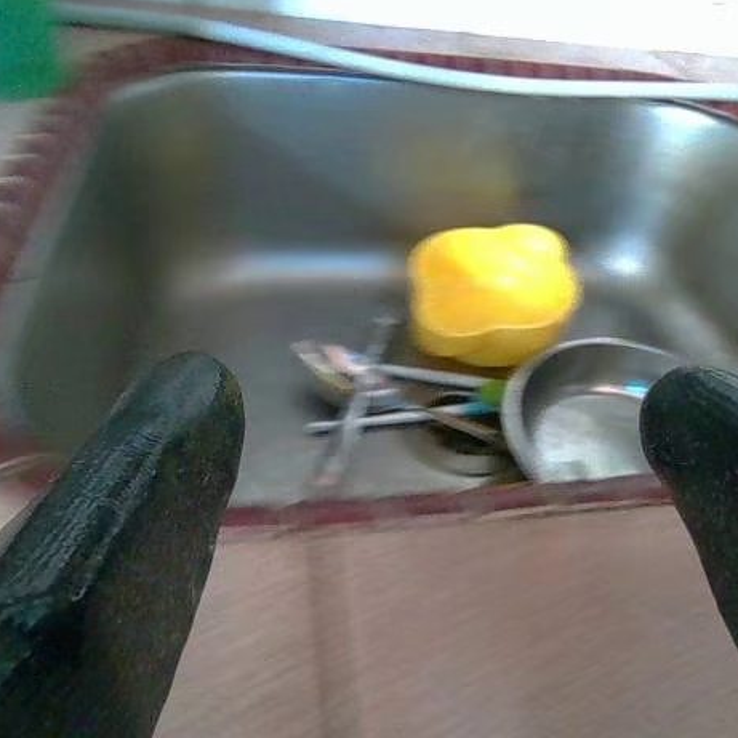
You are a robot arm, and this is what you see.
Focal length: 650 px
- I'd like to know the width of the yellow dish. Measure in centimeters. Tell me briefly.
- Probably around 10.9 centimeters.
- Looking at this photo, what's the depth of the bowl, in centimeters? Tell me briefly.
- Close to 38.1 centimeters.
- Camera distance of the yellow dish, in centimeters? Answer in a sentence.
- Its depth is about 40.9 centimeters.
